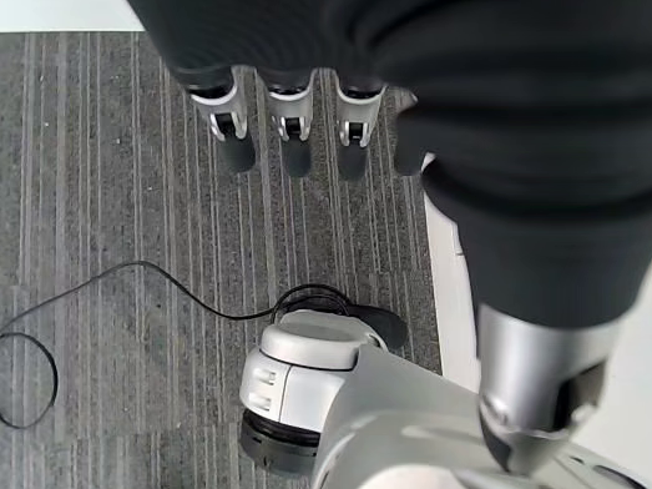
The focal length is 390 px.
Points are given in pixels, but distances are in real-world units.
[request] From the point at 642,263, how far is the point at 626,323? Round it.
[reply] ~0.28 m.
[request] In this picture, how far from the camera is the point at 156,65? Round it.
[reply] ~0.72 m.
[request] Need depth of the point at 334,381 from the camera. Round it.
[reply] ~0.25 m.
[request] what's the real distance the point at 74,455 to the point at 503,215
Round it.
[reply] ~0.77 m.
[request] Determine whether the point at 503,215 is positioned farther from the camera than the point at 626,323. True or false?
[reply] False.
[request] Which has the lower depth value, the point at 602,312 or the point at 74,455?
[reply] The point at 602,312.
[request] Give me the range from the camera to the point at 642,263. Round it.
[reply] ~0.06 m.
